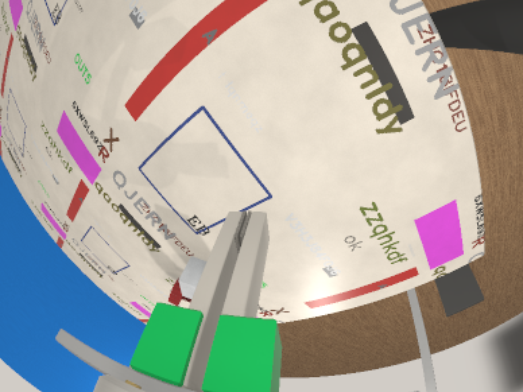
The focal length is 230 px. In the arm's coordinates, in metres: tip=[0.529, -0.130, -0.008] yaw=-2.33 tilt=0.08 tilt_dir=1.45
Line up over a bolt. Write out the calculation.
Bolt: pixel (177, 294)
Going straight down, the gripper lands at: (270, 170)
Gap right in the image ≈ -0.137 m
Gap up in the image ≈ -0.168 m
Image right, in the arm's axes = (cos(yaw), sin(yaw)) = (cos(-2.33), sin(-2.33)) = (-0.688, -0.725)
Image up, in the arm's axes = (-sin(yaw), cos(yaw)) = (0.725, -0.688)
Move = gap right · image right + gap up · image up = -0.137 · (-0.688, -0.725) + (-0.168) · (0.725, -0.688) = (-0.028, 0.215) m
New position = tip + move = (0.529, -0.130) + (-0.028, 0.215) = (0.501, 0.085) m
Length of the move = √((-0.028)² + 0.215²) = 0.217 m
Lined up before the move (within 0.02 m)? 0.217 ≥ 0.02, so no
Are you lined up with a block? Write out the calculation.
Block: pixel (192, 276)
Going straight down, the gripper lands at: (270, 170)
Gap right in the image ≈ -0.095 m
Gap up in the image ≈ -0.119 m
Image right, in the arm's axes = (cos(yaw), sin(yaw)) = (cos(-2.33), sin(-2.33)) = (-0.688, -0.725)
Image up, in the arm's axes = (-sin(yaw), cos(yaw)) = (0.725, -0.688)
Move = gap right · image right + gap up · image up = -0.095 · (-0.688, -0.725) + (-0.119) · (0.725, -0.688) = (-0.021, 0.151) m
New position = tip + move = (0.529, -0.130) + (-0.021, 0.151) = (0.508, 0.021) m
Length of the move = √((-0.021)² + 0.151²) = 0.152 m
Lined up (within 0.02 m)? 0.152 ≥ 0.02, so no
